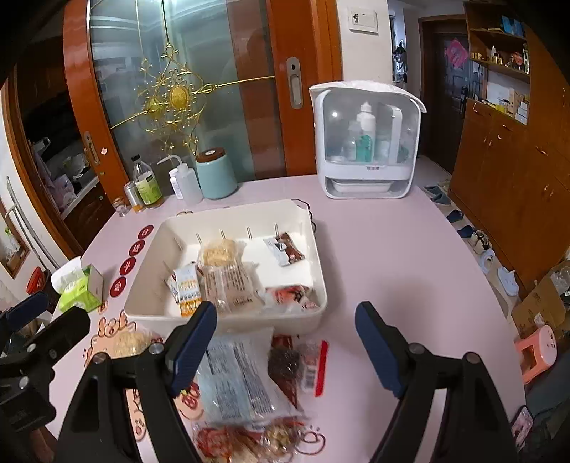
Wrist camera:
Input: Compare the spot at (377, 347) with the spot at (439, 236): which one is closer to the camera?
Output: the spot at (377, 347)
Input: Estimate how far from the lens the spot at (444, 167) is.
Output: roughly 216.0 centimeters
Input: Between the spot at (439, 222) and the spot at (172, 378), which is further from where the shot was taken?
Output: the spot at (439, 222)
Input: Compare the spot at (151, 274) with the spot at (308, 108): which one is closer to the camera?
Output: the spot at (151, 274)
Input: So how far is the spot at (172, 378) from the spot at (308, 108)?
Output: roughly 66.3 centimeters
